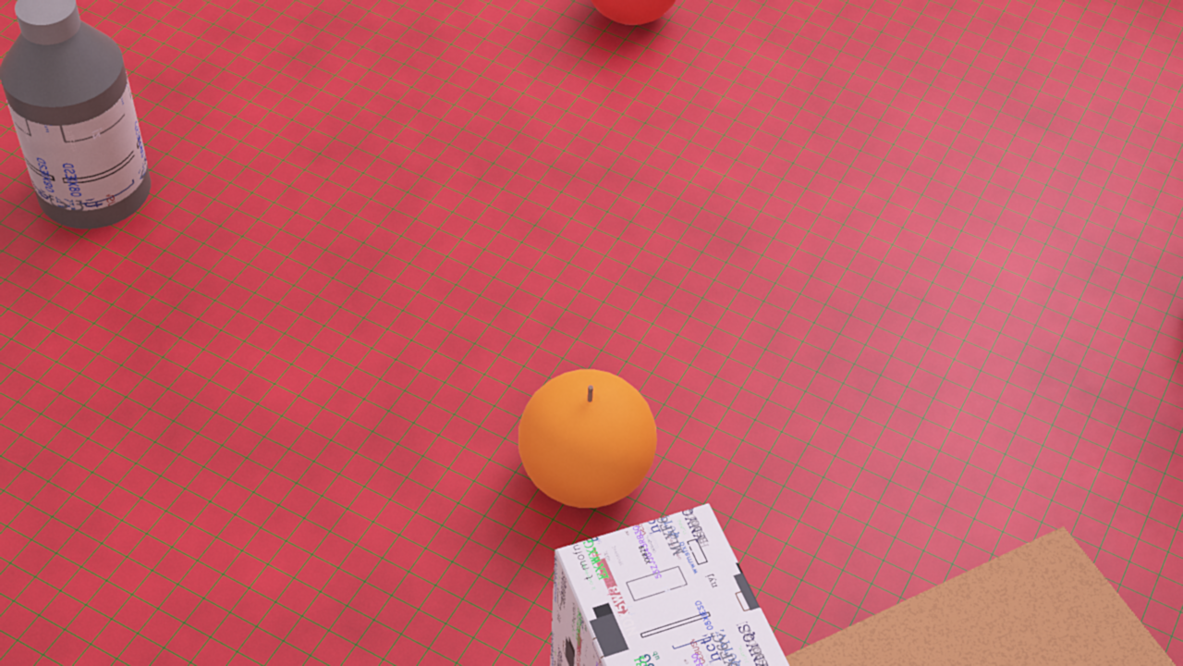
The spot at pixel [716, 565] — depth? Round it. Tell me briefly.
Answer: Around 25 inches.
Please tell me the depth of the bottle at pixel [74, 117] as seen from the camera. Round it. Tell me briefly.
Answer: 35 inches, roughly.
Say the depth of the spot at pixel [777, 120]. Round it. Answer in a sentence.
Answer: It's roughly 40 inches from the lens.
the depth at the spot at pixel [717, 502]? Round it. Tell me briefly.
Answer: About 33 inches from the camera.
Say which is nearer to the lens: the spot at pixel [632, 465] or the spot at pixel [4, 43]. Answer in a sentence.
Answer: The spot at pixel [632, 465] is closest.
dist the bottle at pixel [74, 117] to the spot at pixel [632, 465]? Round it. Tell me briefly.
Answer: ~14 inches
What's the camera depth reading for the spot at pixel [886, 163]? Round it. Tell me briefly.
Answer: 39 inches, roughly.
